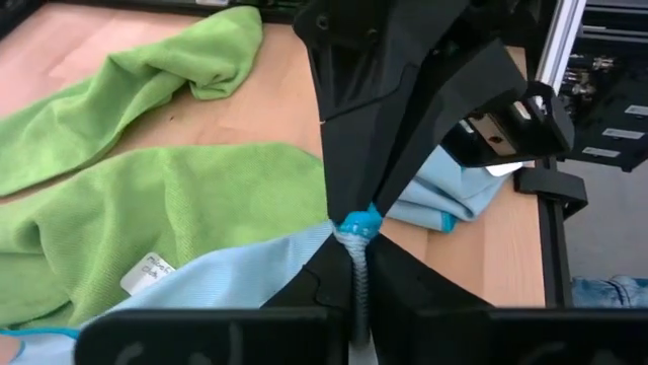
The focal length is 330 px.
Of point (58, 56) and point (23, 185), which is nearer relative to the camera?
point (23, 185)

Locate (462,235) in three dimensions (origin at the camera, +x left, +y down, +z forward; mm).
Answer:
(-115, 43, 278)

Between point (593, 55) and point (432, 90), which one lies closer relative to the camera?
point (432, 90)

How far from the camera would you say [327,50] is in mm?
120

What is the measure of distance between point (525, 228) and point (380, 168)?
240mm

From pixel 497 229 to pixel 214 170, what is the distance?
0.262 meters

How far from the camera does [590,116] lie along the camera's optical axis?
44.0 centimetres

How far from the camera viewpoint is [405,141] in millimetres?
105

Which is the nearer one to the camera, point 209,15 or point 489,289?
point 489,289

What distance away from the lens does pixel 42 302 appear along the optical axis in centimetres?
26.1

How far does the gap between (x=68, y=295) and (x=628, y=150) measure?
684 millimetres

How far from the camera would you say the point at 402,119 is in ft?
0.353

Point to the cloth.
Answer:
(233, 289)

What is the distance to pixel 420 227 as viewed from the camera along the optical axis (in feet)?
0.933

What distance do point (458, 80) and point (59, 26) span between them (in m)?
0.620

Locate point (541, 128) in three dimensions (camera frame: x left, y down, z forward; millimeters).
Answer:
(-95, -25, 143)

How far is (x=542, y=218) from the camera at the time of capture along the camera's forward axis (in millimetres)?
282

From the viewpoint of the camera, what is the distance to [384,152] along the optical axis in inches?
3.87
